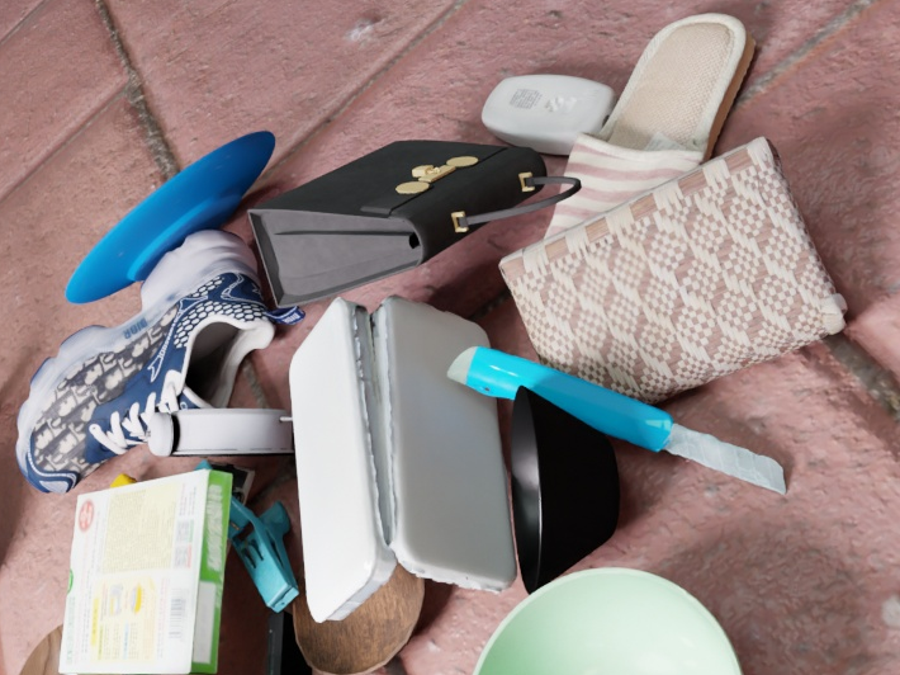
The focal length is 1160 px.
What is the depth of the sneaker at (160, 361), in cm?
95.4
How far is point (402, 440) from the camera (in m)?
0.710
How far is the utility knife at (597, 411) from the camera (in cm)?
70.0
